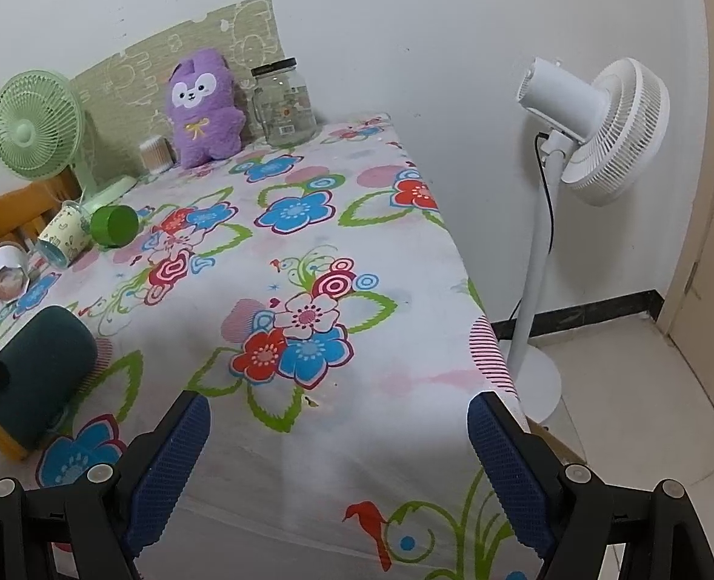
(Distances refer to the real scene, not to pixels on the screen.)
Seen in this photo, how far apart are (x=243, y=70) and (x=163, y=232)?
1.382 feet

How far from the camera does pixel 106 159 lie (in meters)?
0.665

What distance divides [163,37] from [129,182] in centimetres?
30.6

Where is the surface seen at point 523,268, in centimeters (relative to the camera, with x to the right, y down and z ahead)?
(43.5, -5.6, 90.2)

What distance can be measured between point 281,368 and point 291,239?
0.141 metres

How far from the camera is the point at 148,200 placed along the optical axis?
1.678 ft

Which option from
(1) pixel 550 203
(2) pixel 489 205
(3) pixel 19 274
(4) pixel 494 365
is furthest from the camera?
(2) pixel 489 205

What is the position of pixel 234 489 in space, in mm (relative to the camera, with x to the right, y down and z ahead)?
(-53, 87, 140)

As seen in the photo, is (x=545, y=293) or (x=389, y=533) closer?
(x=389, y=533)

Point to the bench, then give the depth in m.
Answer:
(341, 368), 0.187 m

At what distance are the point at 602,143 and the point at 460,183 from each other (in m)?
0.340

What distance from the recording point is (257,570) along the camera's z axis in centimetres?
11.0

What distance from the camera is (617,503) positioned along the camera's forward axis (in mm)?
59

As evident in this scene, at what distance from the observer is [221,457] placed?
0.154 m

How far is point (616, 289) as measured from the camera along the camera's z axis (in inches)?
38.47

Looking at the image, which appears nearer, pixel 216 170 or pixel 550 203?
pixel 216 170

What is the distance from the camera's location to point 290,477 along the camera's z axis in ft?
0.469

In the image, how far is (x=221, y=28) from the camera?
0.540 metres
